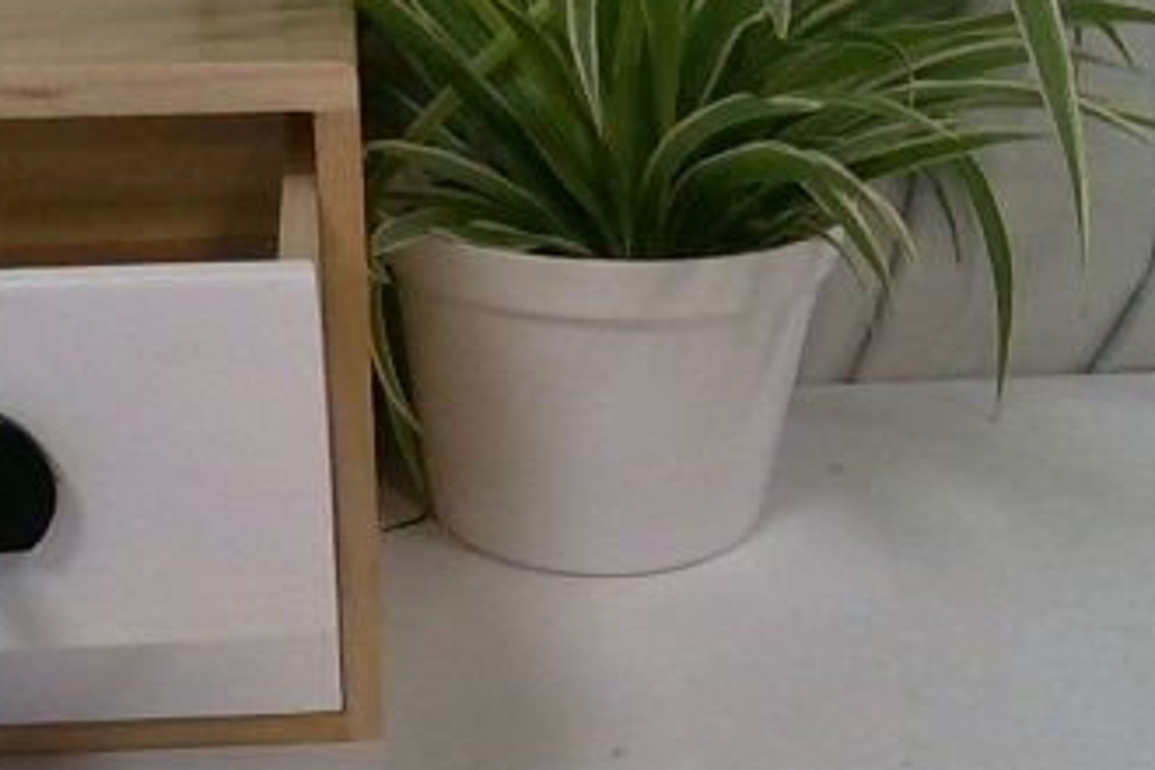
Prompt: Measure the width of the white pot @ <610, 400> from the image. (in cm) Format: JSON
Response: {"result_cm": 14.0}

